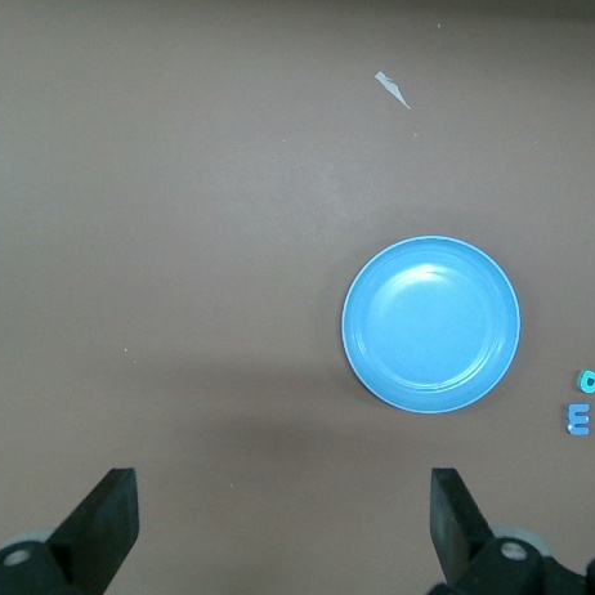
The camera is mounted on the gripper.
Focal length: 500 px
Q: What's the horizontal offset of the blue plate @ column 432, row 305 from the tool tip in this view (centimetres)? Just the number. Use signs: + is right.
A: 13.9
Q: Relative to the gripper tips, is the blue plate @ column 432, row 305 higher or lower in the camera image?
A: higher
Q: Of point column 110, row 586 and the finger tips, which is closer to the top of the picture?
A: the finger tips
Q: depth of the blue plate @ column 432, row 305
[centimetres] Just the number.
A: 56.3
